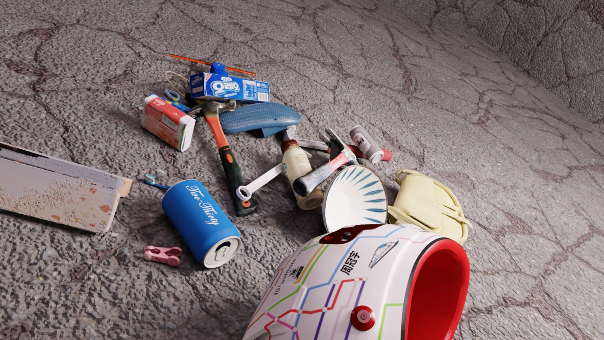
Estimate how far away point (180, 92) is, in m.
1.08
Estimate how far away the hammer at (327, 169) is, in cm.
93.0
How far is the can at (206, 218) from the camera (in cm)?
72.3
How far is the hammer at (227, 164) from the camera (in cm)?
91.9
